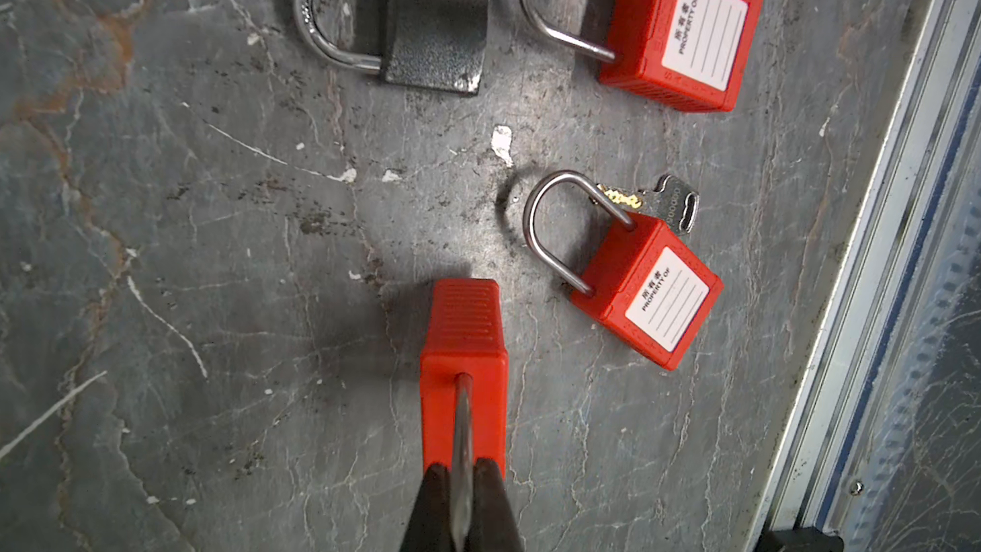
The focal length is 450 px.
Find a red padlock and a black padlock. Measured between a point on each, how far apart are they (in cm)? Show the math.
Red padlock: pixel (463, 370), depth: about 10.4 cm
Black padlock: pixel (431, 21), depth: about 12.1 cm
Difference across the image: about 8.3 cm
Depth difference = 12.1 - 10.4 = 1.7 cm
Distance = sqrt(difference across the image^2 + depth difference^2) = sqrt(8.3^2 + 1.7^2) = 8.5 cm
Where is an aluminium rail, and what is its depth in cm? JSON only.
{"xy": [907, 245], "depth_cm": 25.1}
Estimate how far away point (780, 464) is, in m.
0.248
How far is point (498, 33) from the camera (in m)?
0.141
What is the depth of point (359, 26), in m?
0.126
